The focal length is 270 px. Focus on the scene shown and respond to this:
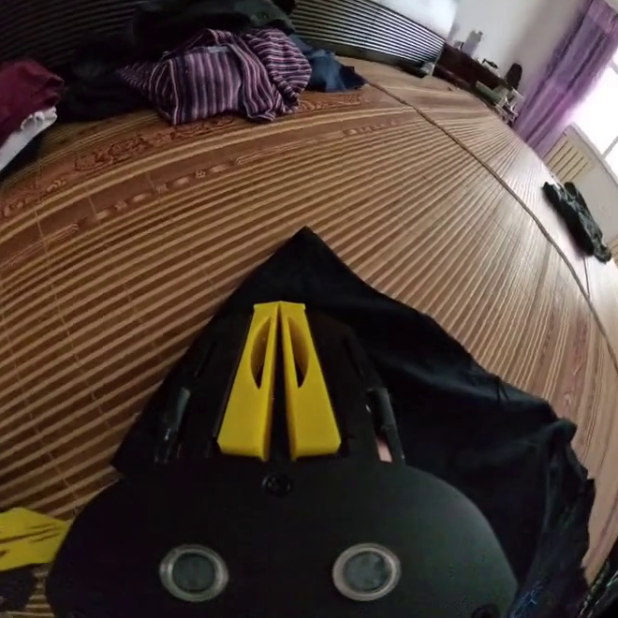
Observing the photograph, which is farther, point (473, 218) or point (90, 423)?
point (473, 218)

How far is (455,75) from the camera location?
1074 millimetres

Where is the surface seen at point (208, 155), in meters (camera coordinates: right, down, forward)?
(-0.109, -0.166, 0.244)

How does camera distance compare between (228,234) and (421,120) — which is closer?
(228,234)

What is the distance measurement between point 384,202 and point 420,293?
0.119 m

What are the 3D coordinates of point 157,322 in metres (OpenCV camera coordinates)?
(-0.109, 0.012, 0.174)

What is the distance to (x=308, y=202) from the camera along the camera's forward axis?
26.0cm

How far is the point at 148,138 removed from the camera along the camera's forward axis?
23.2 centimetres

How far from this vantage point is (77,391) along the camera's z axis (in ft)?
0.444

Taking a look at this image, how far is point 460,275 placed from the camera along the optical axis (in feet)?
0.949

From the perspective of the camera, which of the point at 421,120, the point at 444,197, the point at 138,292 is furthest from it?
the point at 421,120

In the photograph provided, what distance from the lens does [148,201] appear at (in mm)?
204

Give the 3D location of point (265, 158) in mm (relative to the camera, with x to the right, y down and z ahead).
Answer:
(-48, -170, 267)

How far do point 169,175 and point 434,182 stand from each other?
1.202ft

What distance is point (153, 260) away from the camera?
187 millimetres

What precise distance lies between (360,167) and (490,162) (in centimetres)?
44.5

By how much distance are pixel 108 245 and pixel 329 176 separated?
246mm

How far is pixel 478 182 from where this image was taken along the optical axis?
1.354 ft

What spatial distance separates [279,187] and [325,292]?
12.8cm

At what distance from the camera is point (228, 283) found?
0.661 feet

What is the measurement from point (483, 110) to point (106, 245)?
59.24 inches

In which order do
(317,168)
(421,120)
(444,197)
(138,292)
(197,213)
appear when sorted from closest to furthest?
1. (138,292)
2. (197,213)
3. (317,168)
4. (444,197)
5. (421,120)

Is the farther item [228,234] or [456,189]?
[456,189]
